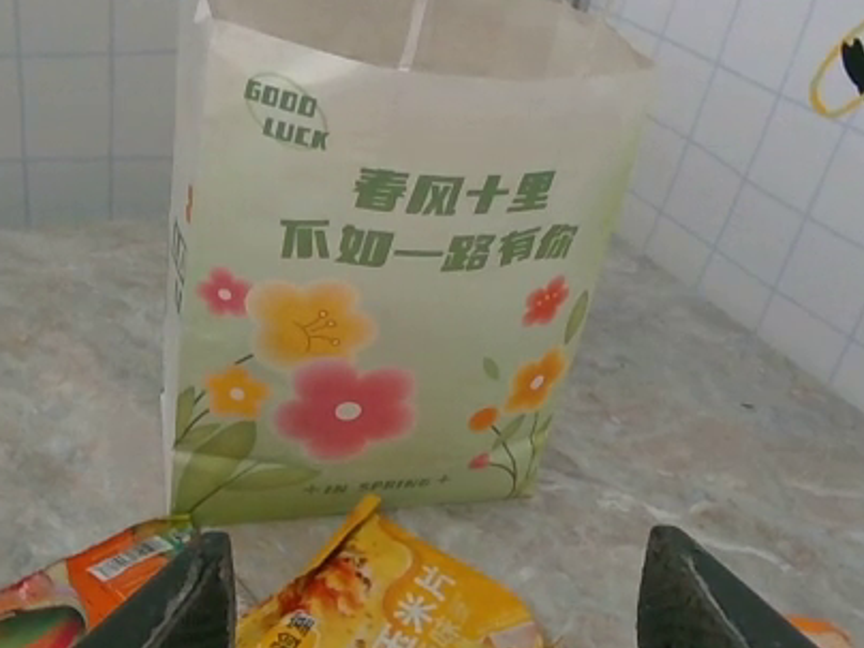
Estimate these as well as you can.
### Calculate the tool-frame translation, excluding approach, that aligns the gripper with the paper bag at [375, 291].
Left: 2.5 cm; down: 8.9 cm

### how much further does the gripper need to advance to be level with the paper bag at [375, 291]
23.9 cm

